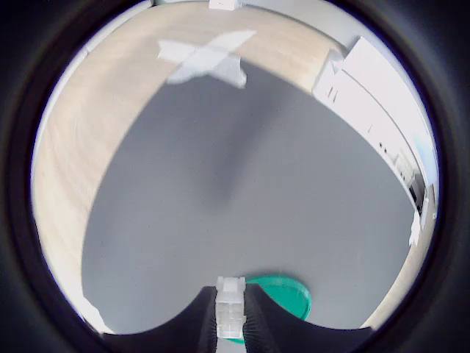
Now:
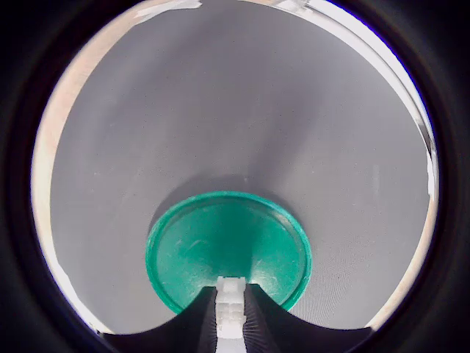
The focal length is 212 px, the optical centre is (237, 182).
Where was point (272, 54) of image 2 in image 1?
[308, 179]
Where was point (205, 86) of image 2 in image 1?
[259, 213]
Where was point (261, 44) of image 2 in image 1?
[301, 167]
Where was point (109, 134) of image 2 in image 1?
[173, 236]
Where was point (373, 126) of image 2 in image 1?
[365, 226]
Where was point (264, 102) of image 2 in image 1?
[297, 227]
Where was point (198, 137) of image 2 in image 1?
[253, 251]
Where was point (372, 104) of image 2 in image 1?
[370, 207]
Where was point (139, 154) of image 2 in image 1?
[208, 257]
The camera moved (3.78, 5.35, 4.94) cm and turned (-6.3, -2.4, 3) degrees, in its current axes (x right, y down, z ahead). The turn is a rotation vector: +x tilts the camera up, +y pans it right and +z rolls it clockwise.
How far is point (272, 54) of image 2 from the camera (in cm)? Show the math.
In image 1: (308, 179)
Lens distortion: too large to triangulate
Depth ≈ 9.5 cm
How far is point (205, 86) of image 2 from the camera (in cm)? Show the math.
In image 1: (259, 213)
Lens distortion: too large to triangulate
Depth ≈ 9.5 cm
